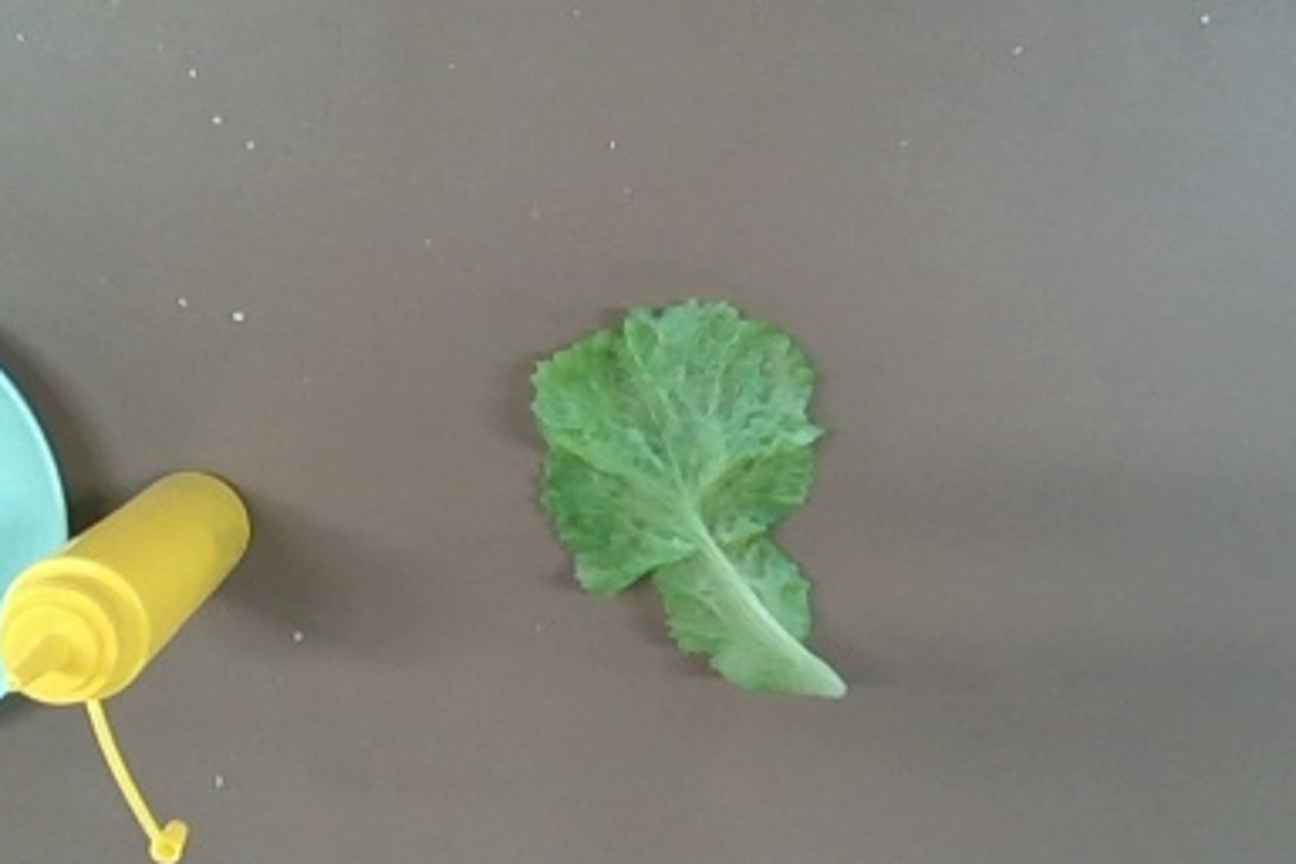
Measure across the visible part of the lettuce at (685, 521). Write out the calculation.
Physical size ~ 14.0 cm
Edge pixels: (664, 308), (699, 653)
Size in pixels = sqrt((699 - 664)**2 + (653 - 308)**2) = 347 px
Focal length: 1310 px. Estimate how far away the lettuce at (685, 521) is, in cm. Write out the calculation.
Distance = focal length * physical size / size in pixels = 1310 * 14.0 / 347 = 52.9 cm
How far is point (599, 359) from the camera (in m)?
0.519
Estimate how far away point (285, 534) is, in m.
0.541
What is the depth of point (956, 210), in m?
0.514
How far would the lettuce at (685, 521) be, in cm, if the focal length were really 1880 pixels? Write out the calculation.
Distance = focal length * physical size / size in pixels = 1880 * 14.0 / 347 = 75.9 cm
